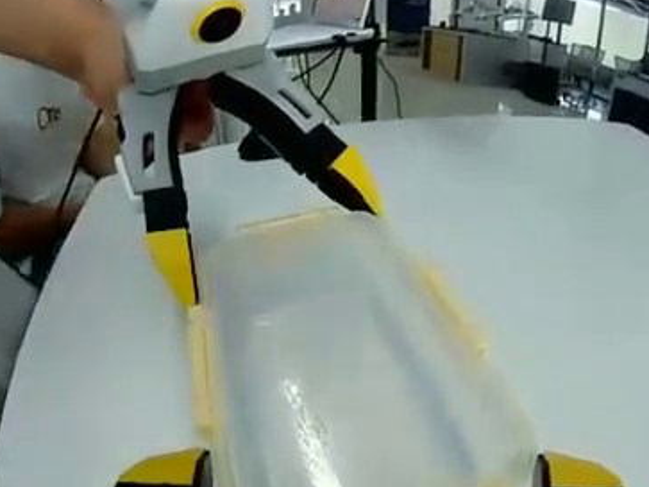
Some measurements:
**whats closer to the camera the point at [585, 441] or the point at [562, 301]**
the point at [585, 441]

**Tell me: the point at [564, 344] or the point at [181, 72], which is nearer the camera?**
the point at [181, 72]

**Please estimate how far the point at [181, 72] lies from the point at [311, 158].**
approx. 0.090 meters

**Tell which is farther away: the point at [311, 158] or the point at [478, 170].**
the point at [478, 170]

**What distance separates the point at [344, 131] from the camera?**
approx. 0.565 meters

